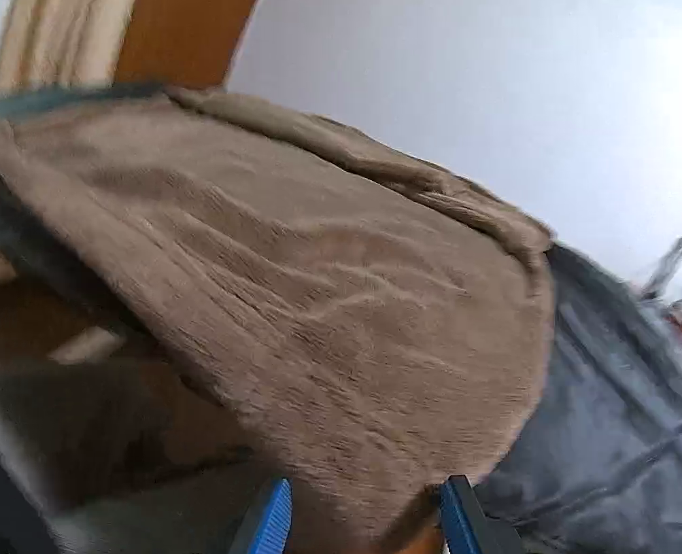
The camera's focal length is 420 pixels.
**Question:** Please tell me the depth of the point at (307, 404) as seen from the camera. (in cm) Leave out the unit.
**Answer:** 12.6

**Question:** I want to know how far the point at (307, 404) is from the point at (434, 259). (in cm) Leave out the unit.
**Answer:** 17.0

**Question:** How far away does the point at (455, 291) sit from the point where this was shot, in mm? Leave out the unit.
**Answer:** 241

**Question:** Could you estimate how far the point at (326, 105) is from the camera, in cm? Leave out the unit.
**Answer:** 184.2

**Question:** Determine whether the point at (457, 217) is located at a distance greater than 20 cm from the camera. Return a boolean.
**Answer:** True

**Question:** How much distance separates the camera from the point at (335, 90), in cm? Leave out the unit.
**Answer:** 181.1

